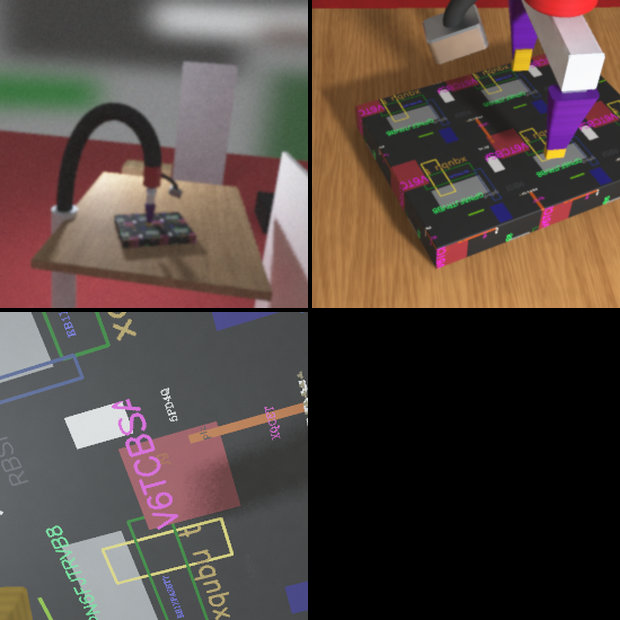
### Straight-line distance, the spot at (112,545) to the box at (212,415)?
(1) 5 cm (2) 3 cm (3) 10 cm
1

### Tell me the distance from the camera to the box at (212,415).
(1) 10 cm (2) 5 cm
1

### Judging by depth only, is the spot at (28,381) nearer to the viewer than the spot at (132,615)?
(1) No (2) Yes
2

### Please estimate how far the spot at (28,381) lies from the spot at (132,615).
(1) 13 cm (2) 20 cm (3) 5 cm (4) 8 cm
4

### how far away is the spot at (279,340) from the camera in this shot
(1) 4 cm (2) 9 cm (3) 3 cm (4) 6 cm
2

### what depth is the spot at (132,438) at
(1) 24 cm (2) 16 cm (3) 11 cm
3

